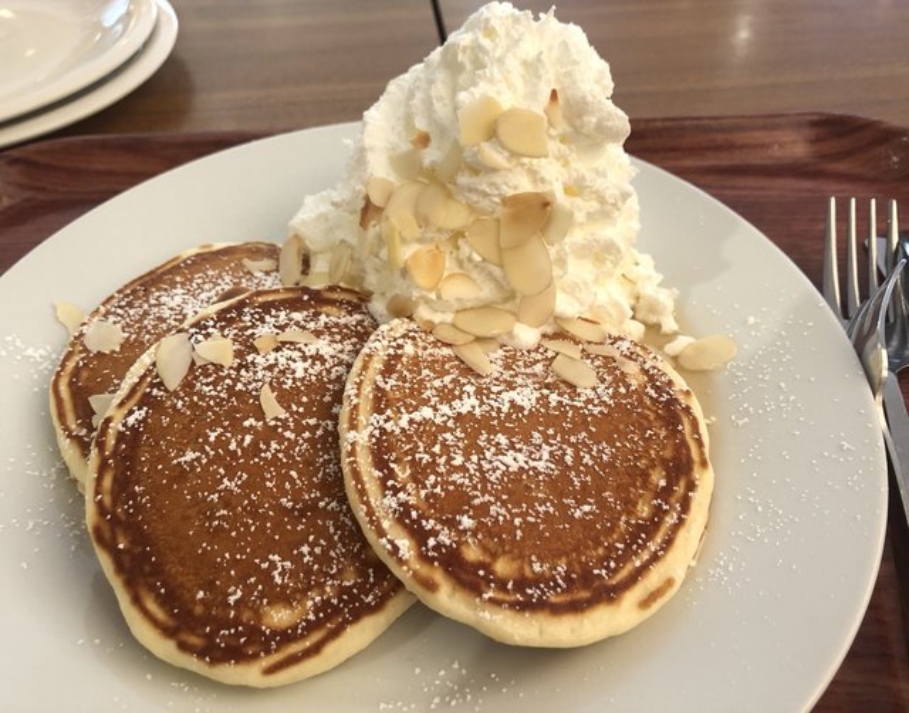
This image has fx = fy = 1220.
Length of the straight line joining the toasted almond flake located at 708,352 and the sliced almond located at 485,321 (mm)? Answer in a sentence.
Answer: A straight line from the toasted almond flake located at 708,352 to the sliced almond located at 485,321 would be 67 millimeters long.
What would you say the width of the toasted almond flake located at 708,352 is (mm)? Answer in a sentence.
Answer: The toasted almond flake located at 708,352 is approximately 10 millimeters in width.
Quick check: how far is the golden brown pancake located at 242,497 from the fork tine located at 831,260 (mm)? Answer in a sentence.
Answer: The Euclidean distance from the golden brown pancake located at 242,497 to the fork tine located at 831,260 measures 207 millimeters.
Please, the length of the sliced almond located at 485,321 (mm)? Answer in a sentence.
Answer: The real-world length of the sliced almond located at 485,321 comes to approximately 16 millimeters.
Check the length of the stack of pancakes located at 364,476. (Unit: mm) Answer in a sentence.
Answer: The estimated length of the stack of pancakes located at 364,476 is 162 millimeters.
